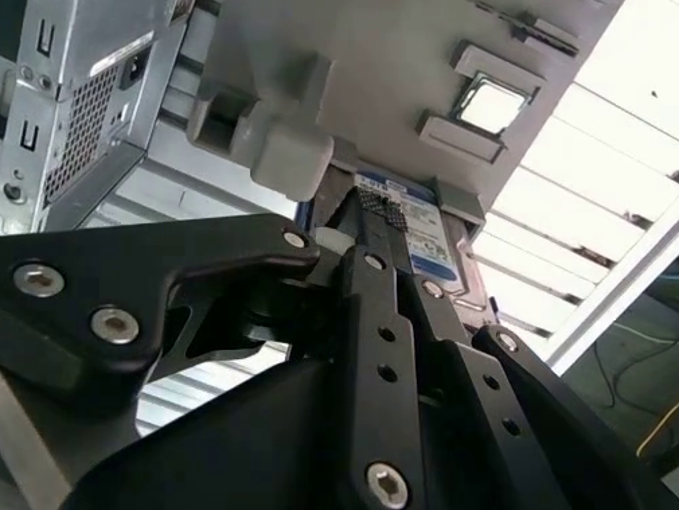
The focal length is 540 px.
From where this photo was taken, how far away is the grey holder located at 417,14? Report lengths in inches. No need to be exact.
Roughly 12 inches.
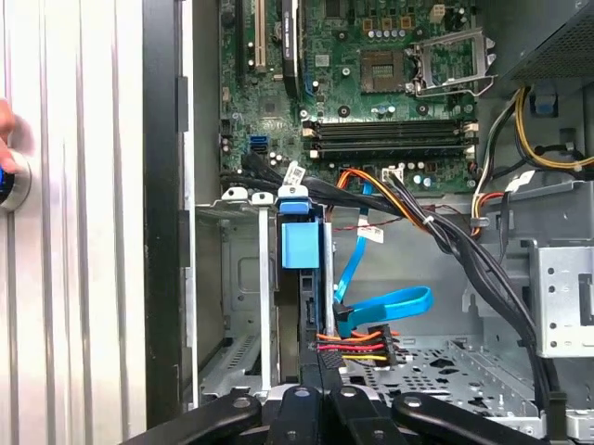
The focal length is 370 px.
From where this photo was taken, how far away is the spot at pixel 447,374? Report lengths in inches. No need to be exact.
Roughly 12 inches.
